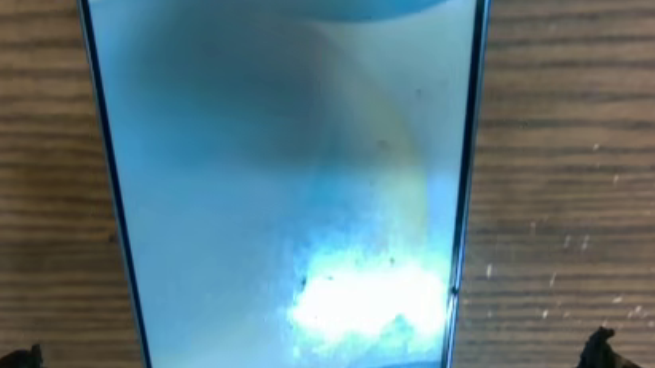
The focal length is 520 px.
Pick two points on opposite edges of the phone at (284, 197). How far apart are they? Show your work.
Actual size ~ 7.4 cm
Edge pixels: (115, 197), (466, 197)
Size in the image = 466 - 115 = 351 px
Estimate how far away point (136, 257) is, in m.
0.117
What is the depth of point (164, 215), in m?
0.112
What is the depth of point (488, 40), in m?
0.104
